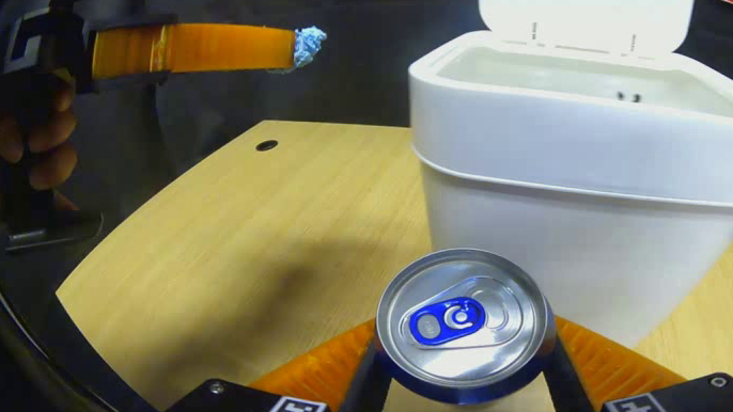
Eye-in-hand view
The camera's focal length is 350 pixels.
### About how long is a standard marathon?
A standard marathon is about 42.2 kilometers long.

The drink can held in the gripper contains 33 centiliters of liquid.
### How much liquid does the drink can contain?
33 centiliters

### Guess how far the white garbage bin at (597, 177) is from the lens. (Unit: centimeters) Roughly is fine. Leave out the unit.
12

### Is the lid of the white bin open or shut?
Open

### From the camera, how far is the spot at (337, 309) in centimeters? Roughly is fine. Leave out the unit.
39

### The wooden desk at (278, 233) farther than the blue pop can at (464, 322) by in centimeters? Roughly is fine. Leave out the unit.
42

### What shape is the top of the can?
Round

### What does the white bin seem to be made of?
Plastic

